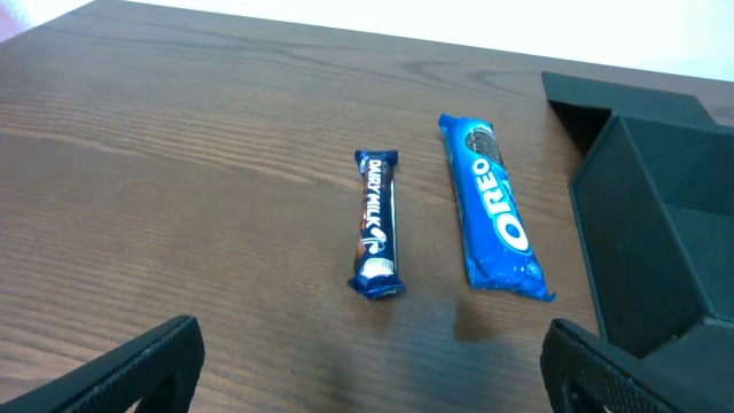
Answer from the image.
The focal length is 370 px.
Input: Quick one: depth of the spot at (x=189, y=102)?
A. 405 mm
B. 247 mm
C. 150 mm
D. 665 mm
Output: A
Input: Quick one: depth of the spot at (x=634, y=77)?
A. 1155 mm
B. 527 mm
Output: B
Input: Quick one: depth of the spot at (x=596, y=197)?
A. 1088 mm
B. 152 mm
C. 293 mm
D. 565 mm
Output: C
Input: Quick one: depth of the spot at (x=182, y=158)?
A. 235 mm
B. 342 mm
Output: B
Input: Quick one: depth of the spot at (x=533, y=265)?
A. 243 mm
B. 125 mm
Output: A
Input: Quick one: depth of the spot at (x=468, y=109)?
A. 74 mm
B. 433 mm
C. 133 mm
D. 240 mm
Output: B
